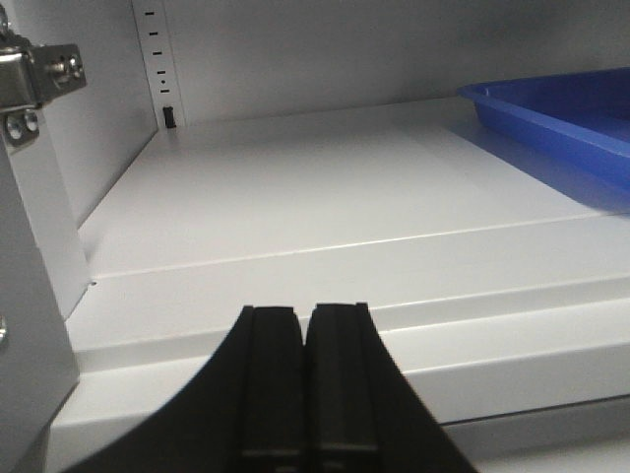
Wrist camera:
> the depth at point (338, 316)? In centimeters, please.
Roughly 10.6 centimeters
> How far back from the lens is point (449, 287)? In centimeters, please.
Roughly 20.6 centimeters
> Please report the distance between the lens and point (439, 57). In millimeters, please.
Roughly 575 millimeters
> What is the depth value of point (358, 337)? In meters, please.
Roughly 0.098 meters
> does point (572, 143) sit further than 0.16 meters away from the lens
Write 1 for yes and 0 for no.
1
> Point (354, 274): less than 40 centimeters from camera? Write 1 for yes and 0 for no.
1
